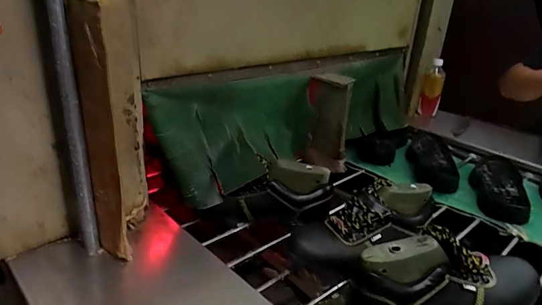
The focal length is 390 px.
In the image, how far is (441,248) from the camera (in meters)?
0.505

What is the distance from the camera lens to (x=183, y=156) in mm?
675

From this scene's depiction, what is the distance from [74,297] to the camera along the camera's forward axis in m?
0.520

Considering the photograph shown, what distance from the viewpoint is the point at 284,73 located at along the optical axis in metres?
0.819

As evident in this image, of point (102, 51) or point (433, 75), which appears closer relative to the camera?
point (102, 51)

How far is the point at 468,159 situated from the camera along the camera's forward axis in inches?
40.99

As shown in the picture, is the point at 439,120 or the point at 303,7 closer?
the point at 303,7

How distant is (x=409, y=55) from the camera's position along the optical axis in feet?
3.863

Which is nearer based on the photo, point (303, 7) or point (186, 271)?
point (186, 271)

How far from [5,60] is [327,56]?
65.0cm

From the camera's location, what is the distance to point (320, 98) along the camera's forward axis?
0.854 meters

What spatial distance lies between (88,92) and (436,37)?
41.86 inches

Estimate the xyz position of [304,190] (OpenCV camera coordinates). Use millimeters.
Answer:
(61, 70, 703)

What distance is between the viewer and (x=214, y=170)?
0.714 meters

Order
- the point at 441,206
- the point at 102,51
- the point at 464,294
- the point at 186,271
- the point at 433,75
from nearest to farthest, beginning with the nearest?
the point at 102,51, the point at 464,294, the point at 186,271, the point at 441,206, the point at 433,75

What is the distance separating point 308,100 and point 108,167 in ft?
1.551

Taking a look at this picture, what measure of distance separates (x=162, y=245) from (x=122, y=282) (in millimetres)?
87

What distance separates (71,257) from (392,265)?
457 millimetres

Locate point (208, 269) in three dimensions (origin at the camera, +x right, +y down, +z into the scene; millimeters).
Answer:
(-92, 172, 569)

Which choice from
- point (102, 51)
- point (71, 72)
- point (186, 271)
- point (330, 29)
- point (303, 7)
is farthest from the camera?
point (330, 29)

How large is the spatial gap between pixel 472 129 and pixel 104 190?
42.59 inches

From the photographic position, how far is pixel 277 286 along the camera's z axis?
892mm

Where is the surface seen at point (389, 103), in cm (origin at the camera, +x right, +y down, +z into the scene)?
(37.1, -15.4, 121.2)
